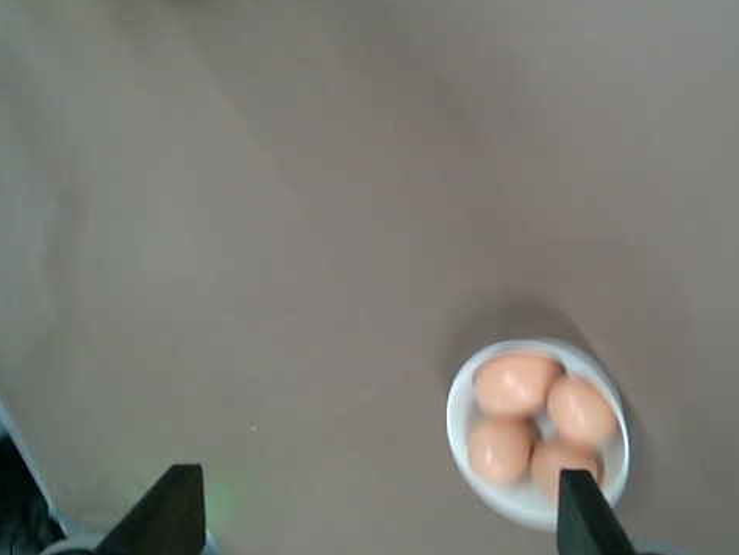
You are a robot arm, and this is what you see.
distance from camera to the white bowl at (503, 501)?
Approx. 39.9 cm.
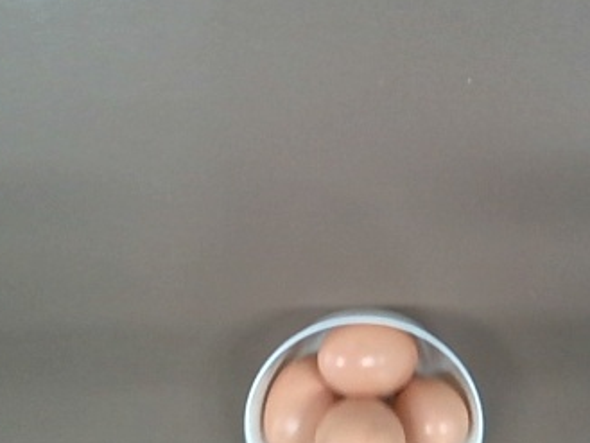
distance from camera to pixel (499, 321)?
Approx. 36.5 cm.
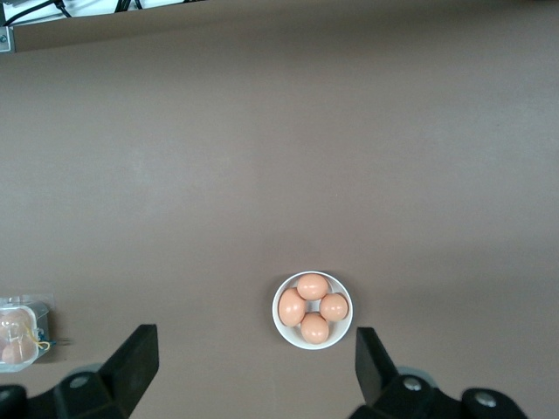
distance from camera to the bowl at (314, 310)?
Approx. 52.7 cm.
